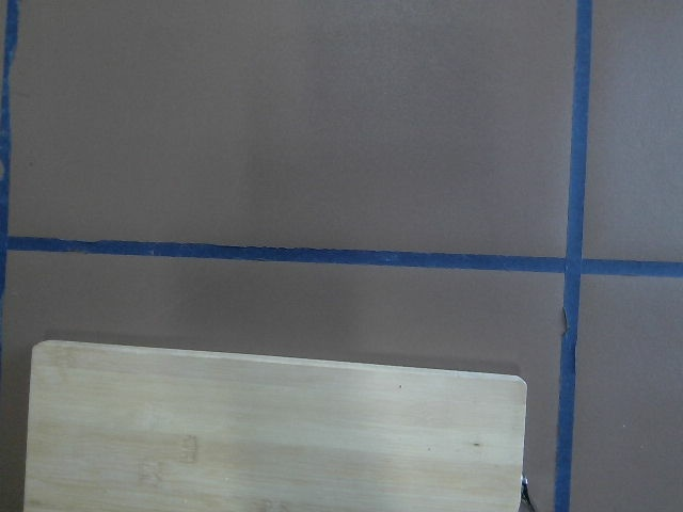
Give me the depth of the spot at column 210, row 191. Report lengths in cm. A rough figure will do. Around 35 cm.
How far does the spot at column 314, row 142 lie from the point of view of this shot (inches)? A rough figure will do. It's about 14 in away.
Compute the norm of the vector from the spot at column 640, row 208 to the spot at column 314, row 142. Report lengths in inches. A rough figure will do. Close to 9 in.
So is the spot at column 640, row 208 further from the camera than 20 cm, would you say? Yes.
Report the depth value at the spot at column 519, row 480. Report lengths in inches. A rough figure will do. I'd estimate 13 in.
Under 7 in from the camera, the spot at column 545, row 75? No.
